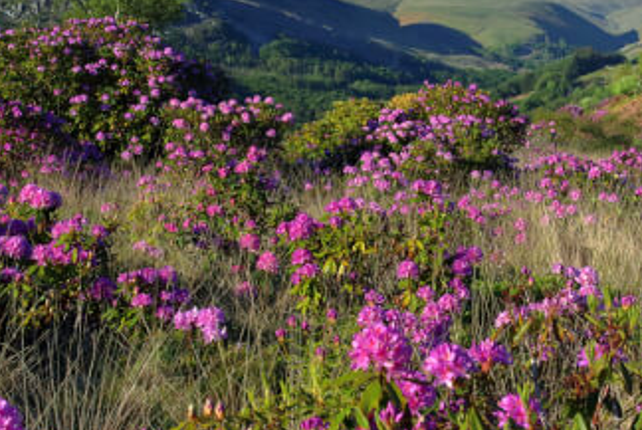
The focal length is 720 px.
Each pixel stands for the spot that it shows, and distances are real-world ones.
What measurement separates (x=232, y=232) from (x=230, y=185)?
2.23 feet

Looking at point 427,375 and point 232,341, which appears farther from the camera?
point 232,341

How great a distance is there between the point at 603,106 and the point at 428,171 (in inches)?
1221

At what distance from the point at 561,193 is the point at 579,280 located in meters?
4.37

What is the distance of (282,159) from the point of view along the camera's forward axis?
9.17m

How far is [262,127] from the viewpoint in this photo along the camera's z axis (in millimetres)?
8881

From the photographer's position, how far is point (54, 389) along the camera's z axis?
332 cm

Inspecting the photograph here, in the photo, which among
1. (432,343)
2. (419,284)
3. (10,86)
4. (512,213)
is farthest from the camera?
(10,86)

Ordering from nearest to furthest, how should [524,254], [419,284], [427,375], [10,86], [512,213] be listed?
1. [427,375]
2. [419,284]
3. [524,254]
4. [512,213]
5. [10,86]

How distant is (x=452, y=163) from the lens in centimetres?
876

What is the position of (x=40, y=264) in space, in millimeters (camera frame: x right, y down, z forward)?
(-1461, 251, 4074)

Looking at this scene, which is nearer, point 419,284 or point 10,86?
point 419,284

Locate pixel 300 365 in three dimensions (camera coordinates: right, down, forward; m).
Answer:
(-0.08, 0.65, 3.24)

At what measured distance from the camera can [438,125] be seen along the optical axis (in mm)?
9147

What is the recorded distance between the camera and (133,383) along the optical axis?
3.25 m

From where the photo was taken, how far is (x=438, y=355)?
1636 millimetres

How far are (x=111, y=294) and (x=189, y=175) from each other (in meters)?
3.62

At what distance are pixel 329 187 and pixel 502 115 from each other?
3.63 meters

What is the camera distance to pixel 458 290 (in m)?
3.61

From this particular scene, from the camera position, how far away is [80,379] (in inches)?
142

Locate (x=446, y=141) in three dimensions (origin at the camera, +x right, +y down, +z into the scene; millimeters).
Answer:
(1600, -929, 8940)

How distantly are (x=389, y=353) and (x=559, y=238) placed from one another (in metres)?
4.08

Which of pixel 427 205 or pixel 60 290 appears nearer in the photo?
pixel 60 290
